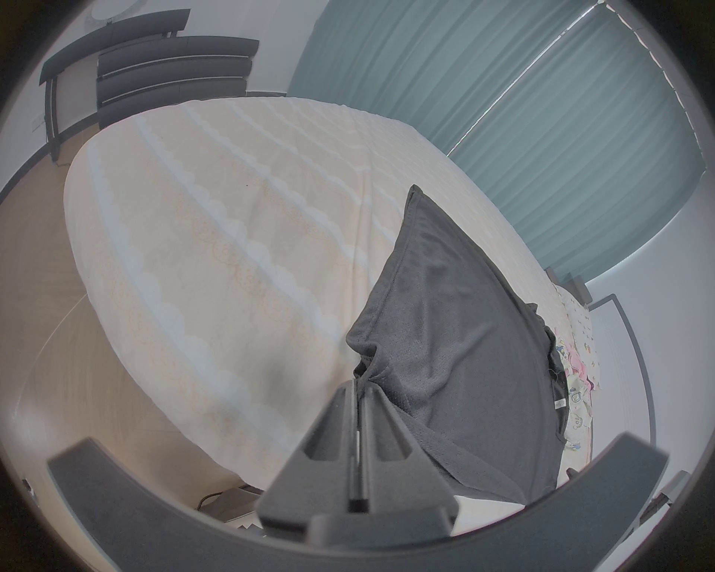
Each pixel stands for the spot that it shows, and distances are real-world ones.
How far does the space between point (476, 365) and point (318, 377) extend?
17.9 cm

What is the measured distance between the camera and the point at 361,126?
438 mm

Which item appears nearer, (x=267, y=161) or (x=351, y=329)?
(x=351, y=329)

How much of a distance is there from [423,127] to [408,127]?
467mm

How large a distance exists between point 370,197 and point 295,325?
193mm

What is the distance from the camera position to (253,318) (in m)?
0.12

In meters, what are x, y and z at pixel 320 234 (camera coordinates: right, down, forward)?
(-0.033, -0.048, 0.178)

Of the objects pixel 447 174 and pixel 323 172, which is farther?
pixel 447 174

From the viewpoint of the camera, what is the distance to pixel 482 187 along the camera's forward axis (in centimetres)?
123.4

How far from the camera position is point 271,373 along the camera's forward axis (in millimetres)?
106

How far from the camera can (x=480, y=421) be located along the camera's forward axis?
15.2 cm

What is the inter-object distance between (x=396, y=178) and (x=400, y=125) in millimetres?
788

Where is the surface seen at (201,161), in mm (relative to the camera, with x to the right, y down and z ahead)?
(-163, -131, 147)

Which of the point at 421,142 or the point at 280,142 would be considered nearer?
the point at 280,142

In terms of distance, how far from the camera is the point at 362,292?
0.17m

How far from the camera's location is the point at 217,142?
0.17 meters

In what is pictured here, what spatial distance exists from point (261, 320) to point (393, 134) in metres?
0.74

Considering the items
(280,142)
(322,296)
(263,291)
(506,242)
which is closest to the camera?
(263,291)

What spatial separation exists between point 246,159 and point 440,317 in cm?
27.6

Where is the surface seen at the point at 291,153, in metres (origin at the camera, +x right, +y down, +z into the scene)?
(-0.087, -0.178, 0.223)

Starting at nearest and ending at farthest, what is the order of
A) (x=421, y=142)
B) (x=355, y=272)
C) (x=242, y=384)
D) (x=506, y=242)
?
(x=242, y=384), (x=355, y=272), (x=506, y=242), (x=421, y=142)

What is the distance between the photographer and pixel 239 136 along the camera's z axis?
19.3cm

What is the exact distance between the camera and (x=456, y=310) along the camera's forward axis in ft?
0.69
